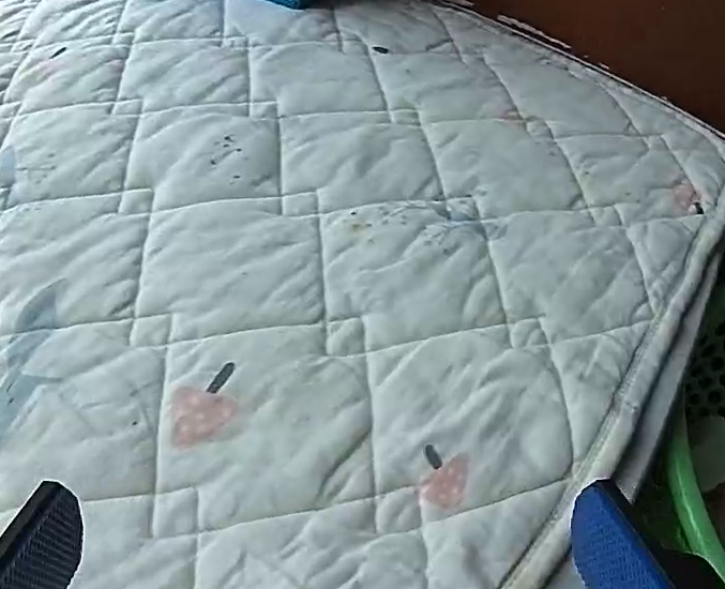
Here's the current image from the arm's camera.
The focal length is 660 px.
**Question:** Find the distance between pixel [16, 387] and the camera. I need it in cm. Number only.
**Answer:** 23.1

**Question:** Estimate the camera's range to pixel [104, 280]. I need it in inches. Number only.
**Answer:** 10.6

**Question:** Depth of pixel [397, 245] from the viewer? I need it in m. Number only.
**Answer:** 0.296

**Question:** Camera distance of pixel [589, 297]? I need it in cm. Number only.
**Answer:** 28.9

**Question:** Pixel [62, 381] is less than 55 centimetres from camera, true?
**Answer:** yes

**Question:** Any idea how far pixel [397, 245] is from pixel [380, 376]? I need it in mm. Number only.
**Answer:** 69

